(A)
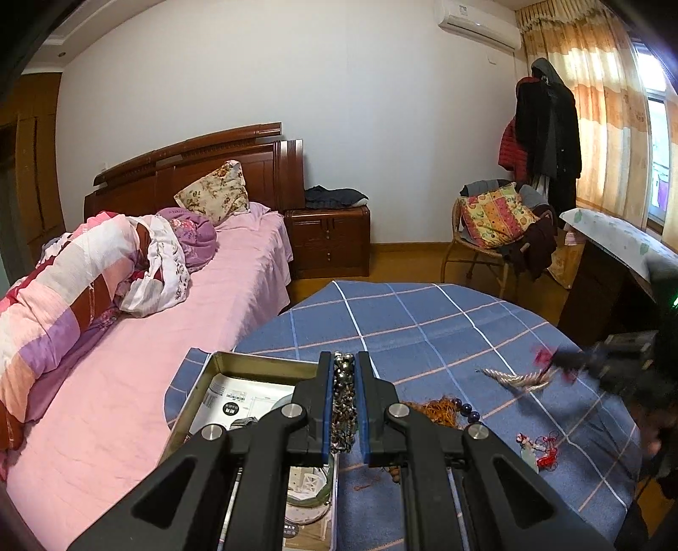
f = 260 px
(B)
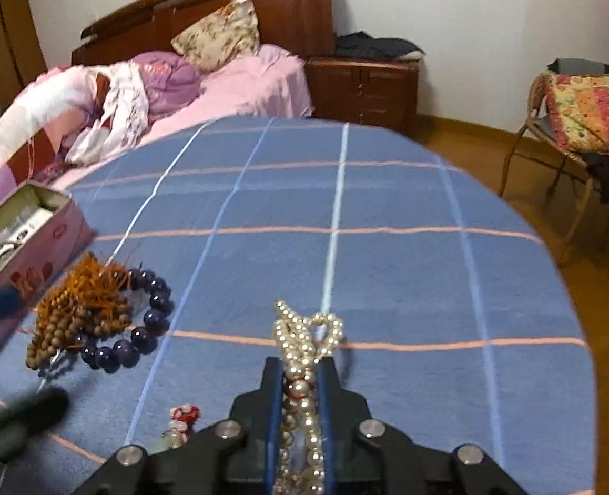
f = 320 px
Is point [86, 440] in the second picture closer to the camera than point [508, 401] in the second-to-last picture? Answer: Yes.
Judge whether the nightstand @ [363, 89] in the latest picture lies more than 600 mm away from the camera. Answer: Yes.
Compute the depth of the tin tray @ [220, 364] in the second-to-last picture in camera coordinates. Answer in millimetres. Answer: 281
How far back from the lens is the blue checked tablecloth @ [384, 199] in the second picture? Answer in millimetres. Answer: 250
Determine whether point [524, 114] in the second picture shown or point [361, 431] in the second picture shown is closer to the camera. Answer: point [361, 431] in the second picture shown
